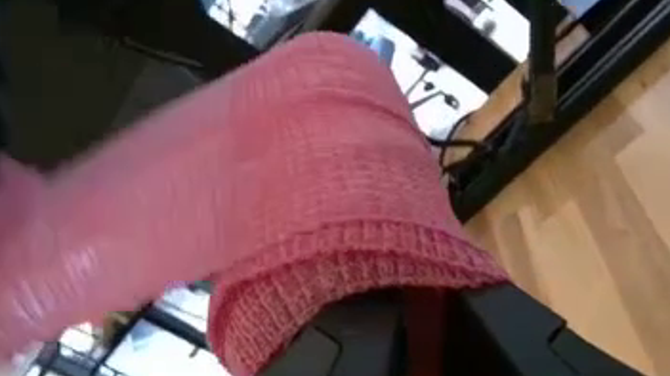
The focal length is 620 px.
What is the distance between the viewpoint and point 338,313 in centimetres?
7.9

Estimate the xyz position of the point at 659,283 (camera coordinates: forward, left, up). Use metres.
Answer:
(0.397, -0.212, -0.062)

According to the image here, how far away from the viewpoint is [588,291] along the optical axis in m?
0.45

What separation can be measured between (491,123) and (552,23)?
0.596 ft

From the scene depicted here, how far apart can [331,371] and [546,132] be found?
56.4 cm

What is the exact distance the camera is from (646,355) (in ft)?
1.24

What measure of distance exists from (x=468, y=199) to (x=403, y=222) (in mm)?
563

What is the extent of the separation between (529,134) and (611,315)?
0.22 meters

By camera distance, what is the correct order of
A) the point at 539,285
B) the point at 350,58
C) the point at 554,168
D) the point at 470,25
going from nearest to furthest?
the point at 350,58, the point at 539,285, the point at 554,168, the point at 470,25

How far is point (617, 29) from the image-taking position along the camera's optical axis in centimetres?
56.8

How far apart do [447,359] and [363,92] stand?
5.6 cm

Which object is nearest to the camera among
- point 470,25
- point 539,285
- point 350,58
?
point 350,58

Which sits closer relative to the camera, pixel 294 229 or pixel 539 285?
pixel 294 229

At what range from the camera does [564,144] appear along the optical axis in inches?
22.61

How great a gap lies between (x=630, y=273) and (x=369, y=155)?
0.38 metres

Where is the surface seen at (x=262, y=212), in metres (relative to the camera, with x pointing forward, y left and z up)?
(0.100, 0.012, -0.004)

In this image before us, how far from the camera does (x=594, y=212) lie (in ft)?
1.60

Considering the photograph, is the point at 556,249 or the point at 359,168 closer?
the point at 359,168

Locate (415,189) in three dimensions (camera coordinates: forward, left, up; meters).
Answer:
(0.100, -0.013, 0.000)

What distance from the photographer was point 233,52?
536 mm

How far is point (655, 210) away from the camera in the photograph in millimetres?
433

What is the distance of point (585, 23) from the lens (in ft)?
2.00
